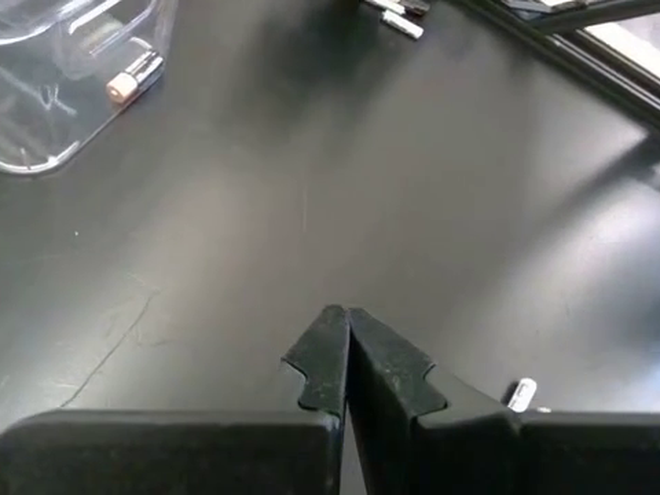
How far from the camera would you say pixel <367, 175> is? around 34.9 cm
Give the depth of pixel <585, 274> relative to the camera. around 38.8 cm
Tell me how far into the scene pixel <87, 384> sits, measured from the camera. around 21.4 cm
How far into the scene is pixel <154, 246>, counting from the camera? around 26.0 cm
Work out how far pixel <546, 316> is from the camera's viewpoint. around 34.8 cm
